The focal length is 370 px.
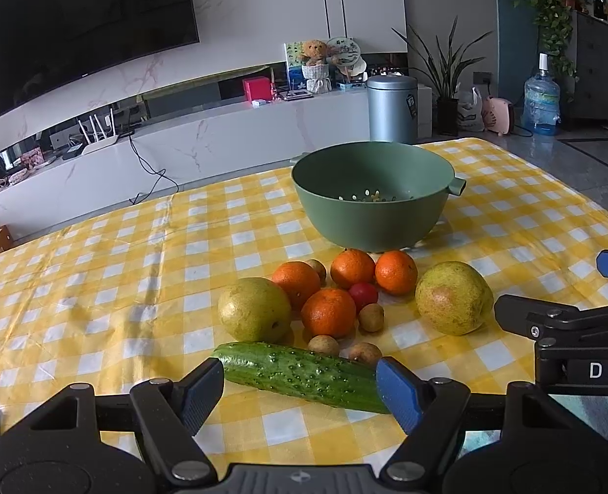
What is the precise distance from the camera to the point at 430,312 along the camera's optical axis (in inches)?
11.46

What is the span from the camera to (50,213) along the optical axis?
1624mm

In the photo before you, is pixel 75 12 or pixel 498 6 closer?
pixel 75 12

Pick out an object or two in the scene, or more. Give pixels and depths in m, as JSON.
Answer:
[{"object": "green colander bowl", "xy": [372, 205], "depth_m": 0.353}, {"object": "cucumber", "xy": [303, 375], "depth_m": 0.249}, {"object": "yellow checked tablecloth", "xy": [102, 284], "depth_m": 0.434}, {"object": "small red fruit", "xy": [363, 294], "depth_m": 0.335}]

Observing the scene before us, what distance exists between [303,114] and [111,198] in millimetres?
1079

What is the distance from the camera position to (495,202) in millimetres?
497

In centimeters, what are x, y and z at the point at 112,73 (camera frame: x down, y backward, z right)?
(-94.9, -160.2, -100.5)

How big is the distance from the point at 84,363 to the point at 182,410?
304 millimetres

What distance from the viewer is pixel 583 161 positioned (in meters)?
1.703

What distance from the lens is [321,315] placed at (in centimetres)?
30.1

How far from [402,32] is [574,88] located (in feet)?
4.678

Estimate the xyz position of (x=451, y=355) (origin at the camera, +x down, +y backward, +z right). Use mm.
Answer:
(91, -287, 128)

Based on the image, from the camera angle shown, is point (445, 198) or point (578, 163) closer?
point (445, 198)

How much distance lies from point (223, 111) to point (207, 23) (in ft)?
1.704

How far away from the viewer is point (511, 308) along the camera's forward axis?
0.501 feet

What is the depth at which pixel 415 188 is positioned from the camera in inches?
19.49

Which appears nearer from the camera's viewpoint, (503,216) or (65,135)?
(503,216)

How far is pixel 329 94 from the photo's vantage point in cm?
180.8
